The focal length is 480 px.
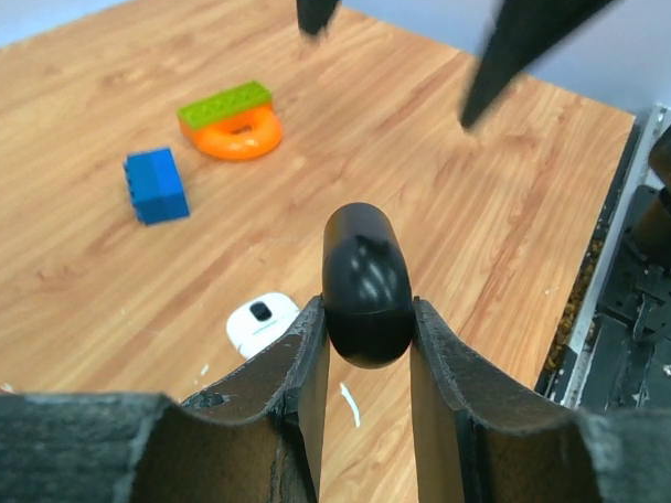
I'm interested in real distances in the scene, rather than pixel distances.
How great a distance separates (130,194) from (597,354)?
411mm

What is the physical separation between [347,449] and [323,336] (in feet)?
0.76

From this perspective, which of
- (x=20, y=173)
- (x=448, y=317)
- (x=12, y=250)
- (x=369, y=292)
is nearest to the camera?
(x=369, y=292)

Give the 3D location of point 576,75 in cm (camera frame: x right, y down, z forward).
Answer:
(35.2, -25.7, 66.5)

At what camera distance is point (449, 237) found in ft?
1.45

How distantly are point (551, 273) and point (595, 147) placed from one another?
0.754 ft

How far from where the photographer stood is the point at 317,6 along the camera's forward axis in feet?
0.69

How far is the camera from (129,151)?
499mm

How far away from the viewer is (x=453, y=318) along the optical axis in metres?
0.39

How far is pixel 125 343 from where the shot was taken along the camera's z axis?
35.9 centimetres

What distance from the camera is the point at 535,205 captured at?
1.571ft

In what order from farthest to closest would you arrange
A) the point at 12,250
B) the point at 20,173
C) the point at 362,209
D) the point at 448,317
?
the point at 20,173, the point at 12,250, the point at 448,317, the point at 362,209

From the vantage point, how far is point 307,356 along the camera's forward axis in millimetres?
99

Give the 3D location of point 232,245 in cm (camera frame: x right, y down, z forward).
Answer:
(-8.9, -0.5, 42.5)

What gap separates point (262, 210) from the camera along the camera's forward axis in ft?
1.49

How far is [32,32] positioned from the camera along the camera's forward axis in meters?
0.64

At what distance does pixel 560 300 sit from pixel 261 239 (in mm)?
268

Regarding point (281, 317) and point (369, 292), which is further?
point (281, 317)

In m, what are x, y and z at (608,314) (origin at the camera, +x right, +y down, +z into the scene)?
(0.237, 0.055, 0.393)

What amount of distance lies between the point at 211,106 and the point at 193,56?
163 millimetres

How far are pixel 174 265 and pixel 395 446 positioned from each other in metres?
0.23

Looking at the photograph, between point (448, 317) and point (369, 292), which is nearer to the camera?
point (369, 292)

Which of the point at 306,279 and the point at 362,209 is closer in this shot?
the point at 362,209
